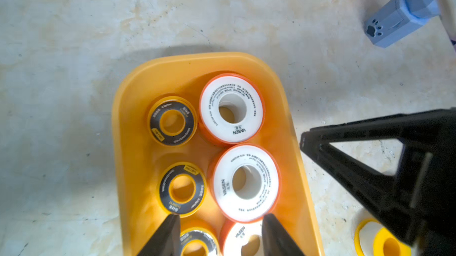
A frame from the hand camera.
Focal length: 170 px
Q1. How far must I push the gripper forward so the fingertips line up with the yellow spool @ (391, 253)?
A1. 60 millimeters.

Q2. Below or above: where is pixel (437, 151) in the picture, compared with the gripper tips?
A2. In the picture, pixel (437, 151) is above the gripper tips.

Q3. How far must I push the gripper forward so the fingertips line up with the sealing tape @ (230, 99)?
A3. 116 millimeters.

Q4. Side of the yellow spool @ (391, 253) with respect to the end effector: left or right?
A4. Going by the photo, right.

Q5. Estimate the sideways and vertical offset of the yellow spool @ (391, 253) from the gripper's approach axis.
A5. The gripper should go 212 millimeters to the right and 142 millimeters down.

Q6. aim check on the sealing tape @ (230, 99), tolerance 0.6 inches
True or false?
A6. False.

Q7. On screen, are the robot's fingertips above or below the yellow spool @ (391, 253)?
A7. In the picture, the robot's fingertips are above the yellow spool @ (391, 253).

